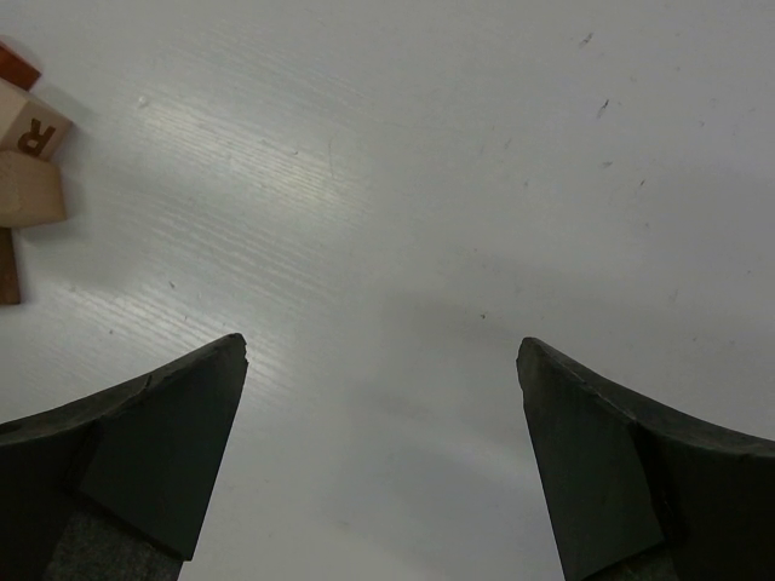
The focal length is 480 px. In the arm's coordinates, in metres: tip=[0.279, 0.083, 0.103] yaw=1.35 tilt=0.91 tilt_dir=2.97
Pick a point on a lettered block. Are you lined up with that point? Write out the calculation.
Lettered block: at (32, 130)
Where the gripper would land if it went straight down: (399, 329)
Offset right in the picture ≈ -0.182 m
Offset up in the picture ≈ 0.100 m
Picture right, in the arm's axes = (cos(yaw), sin(yaw)) = (cos(1.35), sin(1.35)) = (0.219, 0.976)
Picture up, in the arm's axes = (-sin(yaw), cos(yaw)) = (-0.976, 0.219)
Move = offset right * picture right + offset up * picture up = -0.182 * (0.219, 0.976) + 0.100 * (-0.976, 0.219) = (-0.137, -0.156) m
Target = tip + move = (0.279, 0.083) + (-0.137, -0.156) = (0.142, -0.073) m
Length of the move = sqrt((-0.137)^2 + (-0.156)^2) = 0.208 m
Lined up (within 0.02 m)? 0.208 >= 0.02, so no
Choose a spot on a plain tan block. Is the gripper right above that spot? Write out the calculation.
Plain tan block: at (27, 189)
Where the gripper would land if it went straight down: (399, 329)
Offset right in the picture ≈ -0.181 m
Offset up in the picture ≈ 0.069 m
Picture right, in the arm's axes = (cos(yaw), sin(yaw)) = (cos(1.35), sin(1.35)) = (0.219, 0.976)
Picture up, in the arm's axes = (-sin(yaw), cos(yaw)) = (-0.976, 0.219)
Move = offset right * picture right + offset up * picture up = -0.181 * (0.219, 0.976) + 0.069 * (-0.976, 0.219) = (-0.107, -0.162) m
Target = tip + move = (0.279, 0.083) + (-0.107, -0.162) = (0.172, -0.079) m
Length of the move = sqrt((-0.107)^2 + (-0.162)^2) = 0.194 m
Lined up (within 0.02 m)? 0.194 >= 0.02, so no
